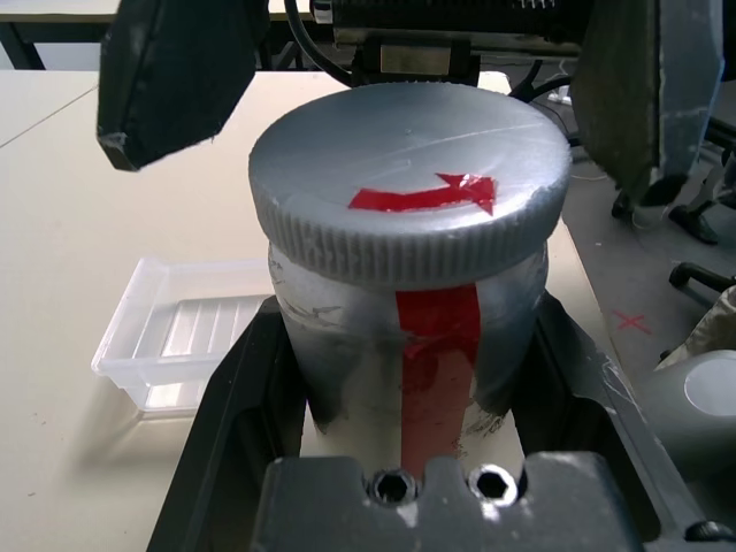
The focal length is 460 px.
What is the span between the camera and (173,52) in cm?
8.3

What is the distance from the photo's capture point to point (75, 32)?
1.224 meters

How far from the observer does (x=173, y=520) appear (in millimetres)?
69

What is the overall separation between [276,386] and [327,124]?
54mm

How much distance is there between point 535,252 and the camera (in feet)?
0.249

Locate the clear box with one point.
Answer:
(190,346)

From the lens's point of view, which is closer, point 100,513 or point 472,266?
point 472,266

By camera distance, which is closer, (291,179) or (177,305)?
(291,179)

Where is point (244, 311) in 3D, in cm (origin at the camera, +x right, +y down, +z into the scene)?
(-8.2, 2.1, 29.9)

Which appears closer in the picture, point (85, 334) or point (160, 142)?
point (160, 142)

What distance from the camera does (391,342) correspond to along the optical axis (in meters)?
0.079

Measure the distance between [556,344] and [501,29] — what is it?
3.69 inches

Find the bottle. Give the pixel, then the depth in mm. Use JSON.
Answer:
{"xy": [408, 346], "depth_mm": 79}

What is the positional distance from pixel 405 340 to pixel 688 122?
0.056 metres

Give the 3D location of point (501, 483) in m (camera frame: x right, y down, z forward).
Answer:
(0.020, 0.031, 0.068)

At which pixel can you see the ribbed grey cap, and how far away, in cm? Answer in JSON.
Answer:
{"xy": [411, 196], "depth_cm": 7.1}

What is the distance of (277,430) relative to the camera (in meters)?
0.091

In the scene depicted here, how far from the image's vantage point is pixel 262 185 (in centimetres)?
7.6

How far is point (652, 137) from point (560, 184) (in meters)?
0.015

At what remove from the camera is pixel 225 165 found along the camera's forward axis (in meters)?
0.456
